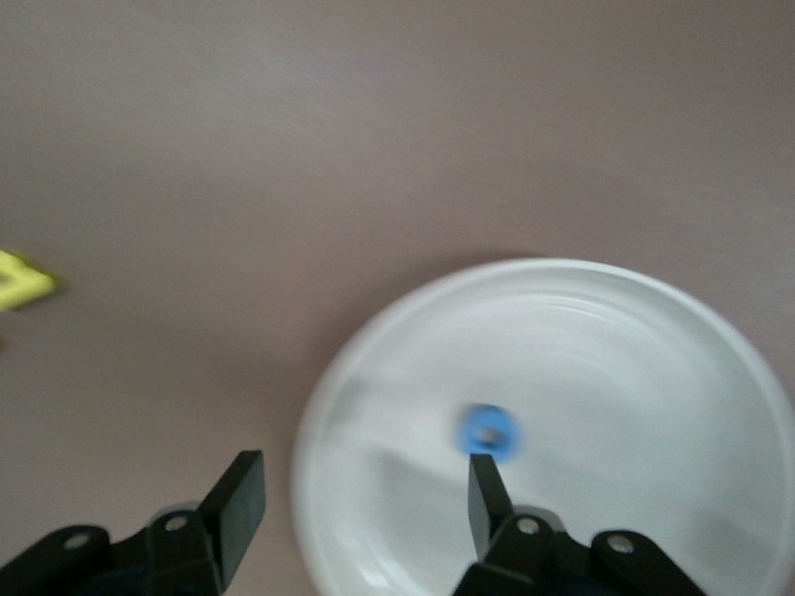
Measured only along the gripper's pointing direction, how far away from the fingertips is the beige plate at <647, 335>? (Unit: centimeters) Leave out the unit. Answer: 3.8
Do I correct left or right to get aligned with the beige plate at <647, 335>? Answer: right
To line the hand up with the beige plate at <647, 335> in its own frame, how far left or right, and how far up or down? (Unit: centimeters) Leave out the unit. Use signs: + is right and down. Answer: [11.3, -4.1]
